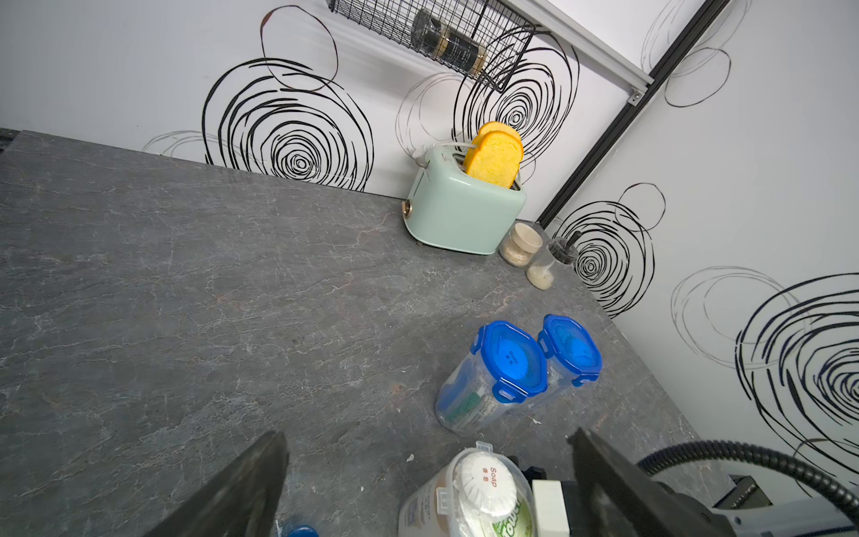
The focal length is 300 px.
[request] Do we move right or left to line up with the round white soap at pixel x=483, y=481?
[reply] right
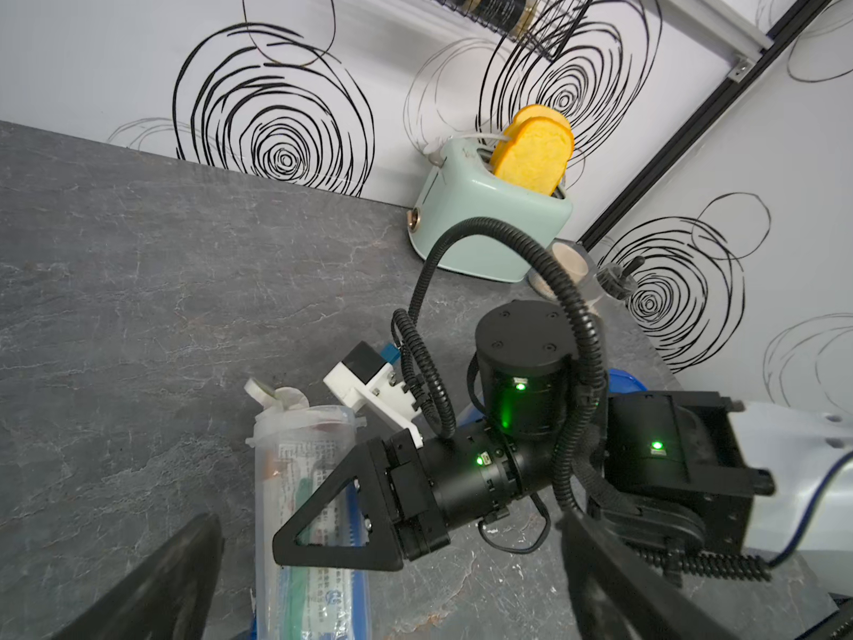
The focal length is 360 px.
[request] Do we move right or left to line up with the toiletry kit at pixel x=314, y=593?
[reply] left
